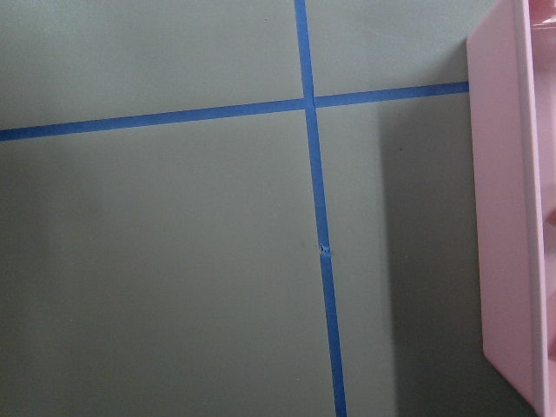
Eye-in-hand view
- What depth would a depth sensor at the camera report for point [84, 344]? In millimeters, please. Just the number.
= 375
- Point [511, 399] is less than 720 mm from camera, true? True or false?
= true
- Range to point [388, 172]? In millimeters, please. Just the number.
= 368
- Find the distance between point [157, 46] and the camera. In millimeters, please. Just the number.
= 364
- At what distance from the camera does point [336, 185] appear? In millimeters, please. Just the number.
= 368
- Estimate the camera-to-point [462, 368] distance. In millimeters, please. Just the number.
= 374
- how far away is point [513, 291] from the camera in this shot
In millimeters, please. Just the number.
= 304
